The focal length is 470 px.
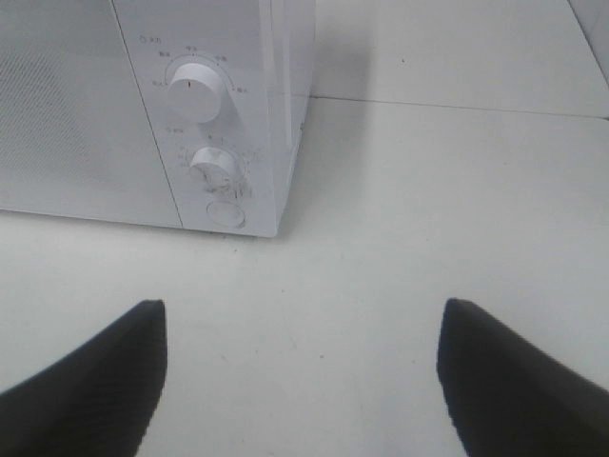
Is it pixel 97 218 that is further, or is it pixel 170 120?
pixel 97 218

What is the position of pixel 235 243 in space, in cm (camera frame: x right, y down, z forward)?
(-6.9, 3.3, 47.3)

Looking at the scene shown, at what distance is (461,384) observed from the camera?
108 millimetres

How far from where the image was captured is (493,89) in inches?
25.11

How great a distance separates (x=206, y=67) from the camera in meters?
0.32

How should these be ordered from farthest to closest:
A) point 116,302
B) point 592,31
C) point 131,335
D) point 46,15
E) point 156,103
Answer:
point 592,31
point 116,302
point 156,103
point 46,15
point 131,335

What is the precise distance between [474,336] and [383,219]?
39.6cm

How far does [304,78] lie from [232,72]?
0.23 meters

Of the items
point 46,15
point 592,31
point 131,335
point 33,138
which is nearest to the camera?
point 131,335

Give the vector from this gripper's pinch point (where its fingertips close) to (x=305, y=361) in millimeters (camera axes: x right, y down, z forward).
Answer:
(1, 94, 274)

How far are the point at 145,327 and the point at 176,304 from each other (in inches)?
13.44

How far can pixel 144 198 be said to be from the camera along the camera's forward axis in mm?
436

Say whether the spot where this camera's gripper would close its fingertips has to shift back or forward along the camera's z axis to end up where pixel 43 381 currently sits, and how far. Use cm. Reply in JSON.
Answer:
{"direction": "back", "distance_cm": 4.0}

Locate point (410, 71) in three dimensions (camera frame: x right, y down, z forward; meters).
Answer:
(0.148, -0.192, 0.664)

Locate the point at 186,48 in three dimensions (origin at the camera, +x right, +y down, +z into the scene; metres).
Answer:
(-0.076, -0.105, 0.310)

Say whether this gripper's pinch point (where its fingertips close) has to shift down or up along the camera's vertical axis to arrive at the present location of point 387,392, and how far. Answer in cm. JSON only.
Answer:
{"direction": "down", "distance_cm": 11.3}

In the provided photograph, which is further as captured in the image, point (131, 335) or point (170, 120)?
point (170, 120)

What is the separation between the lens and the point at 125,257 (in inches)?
18.21

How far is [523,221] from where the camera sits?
49.3 cm

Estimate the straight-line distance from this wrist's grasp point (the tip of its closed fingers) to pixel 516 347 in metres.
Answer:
0.05

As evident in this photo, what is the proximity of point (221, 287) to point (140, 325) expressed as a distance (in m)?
0.34

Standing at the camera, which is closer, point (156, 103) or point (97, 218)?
point (156, 103)

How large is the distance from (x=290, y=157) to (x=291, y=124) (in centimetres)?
3.6

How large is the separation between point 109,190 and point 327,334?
235mm

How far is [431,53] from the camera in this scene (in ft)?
2.27

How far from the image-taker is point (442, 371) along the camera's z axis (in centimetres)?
12.0

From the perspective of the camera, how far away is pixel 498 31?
73.0 centimetres
